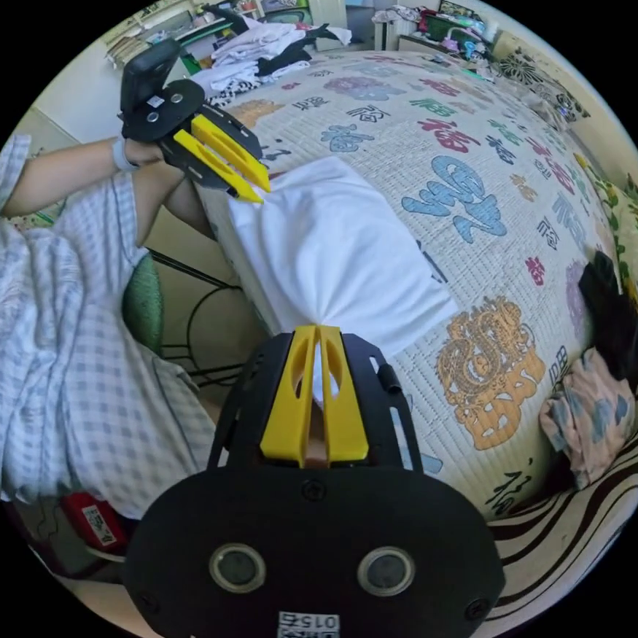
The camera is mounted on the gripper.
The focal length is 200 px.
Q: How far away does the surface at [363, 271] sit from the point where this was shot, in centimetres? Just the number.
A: 19.1
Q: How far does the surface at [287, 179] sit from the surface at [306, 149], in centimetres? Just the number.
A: 9.1
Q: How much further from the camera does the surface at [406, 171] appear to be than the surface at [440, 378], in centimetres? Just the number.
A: 4.1
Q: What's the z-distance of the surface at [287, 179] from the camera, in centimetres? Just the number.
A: 23.1
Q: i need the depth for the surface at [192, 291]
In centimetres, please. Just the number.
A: 76.2
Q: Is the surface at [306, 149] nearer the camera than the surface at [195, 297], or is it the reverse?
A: surface at [306, 149]
